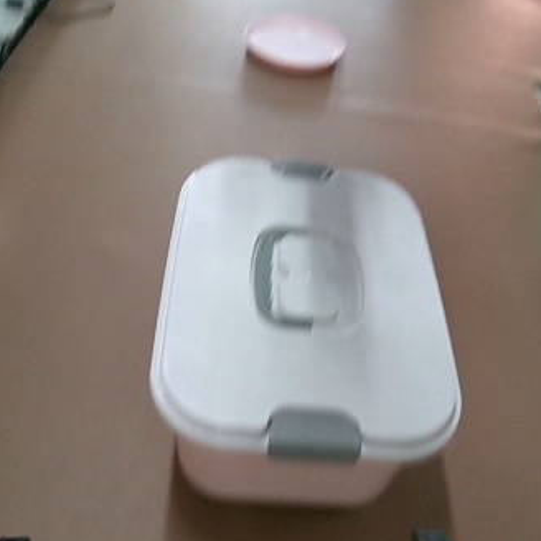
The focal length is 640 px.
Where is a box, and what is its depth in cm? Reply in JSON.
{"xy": [305, 380], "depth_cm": 47.9}
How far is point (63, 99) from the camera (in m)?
0.97
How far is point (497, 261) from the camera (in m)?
0.83
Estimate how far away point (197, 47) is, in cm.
113.5
